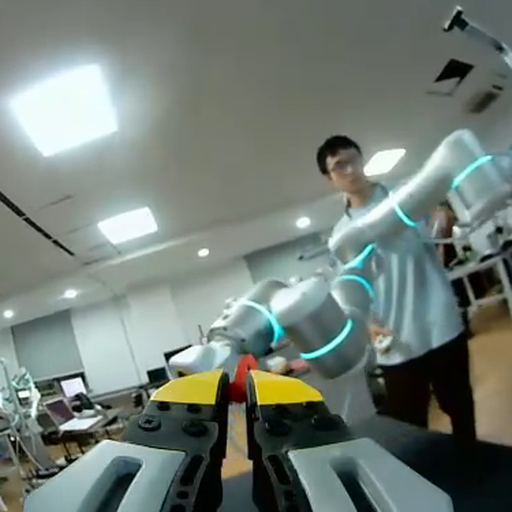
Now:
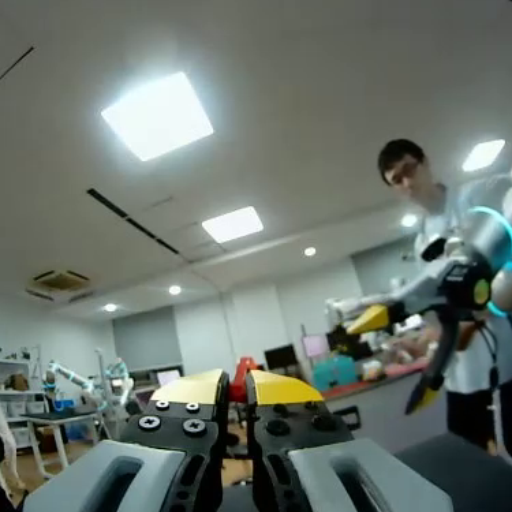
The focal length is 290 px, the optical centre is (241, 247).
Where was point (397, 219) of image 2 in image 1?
[291, 220]
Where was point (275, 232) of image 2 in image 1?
[169, 233]
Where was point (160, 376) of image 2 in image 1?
[64, 384]
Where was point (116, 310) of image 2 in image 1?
[15, 316]
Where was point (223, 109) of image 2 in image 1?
[130, 107]
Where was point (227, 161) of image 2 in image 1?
[127, 160]
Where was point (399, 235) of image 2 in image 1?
[292, 236]
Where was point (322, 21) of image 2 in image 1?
[244, 26]
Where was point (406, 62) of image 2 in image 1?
[318, 72]
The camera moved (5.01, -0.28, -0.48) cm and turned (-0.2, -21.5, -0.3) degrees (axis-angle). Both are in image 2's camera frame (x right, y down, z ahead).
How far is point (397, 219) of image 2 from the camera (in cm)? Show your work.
Same point in image 1: (291, 220)
Lens distortion: too large to triangulate
Depth by eye ≈ 428.4 cm
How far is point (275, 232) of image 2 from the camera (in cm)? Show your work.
Same point in image 1: (169, 233)
Lens distortion: small
Corrected for the turn = (169, 233) rotated by (0.2, 21.5, 0.3) degrees = (280, 232)
Disparity in x = 280 - 275 = 5 px, too small to triangulate
Depth by eye ≈ 392.1 cm
